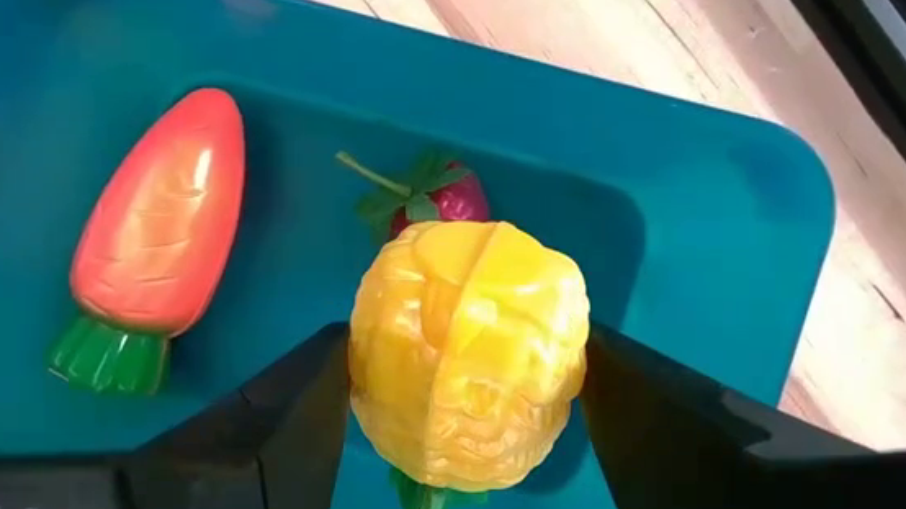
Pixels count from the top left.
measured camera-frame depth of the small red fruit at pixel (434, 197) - 14 centimeters
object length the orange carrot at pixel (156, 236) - 9 centimeters
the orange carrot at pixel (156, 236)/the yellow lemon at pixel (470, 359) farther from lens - the orange carrot
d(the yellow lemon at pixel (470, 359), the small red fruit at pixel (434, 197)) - 6 centimeters
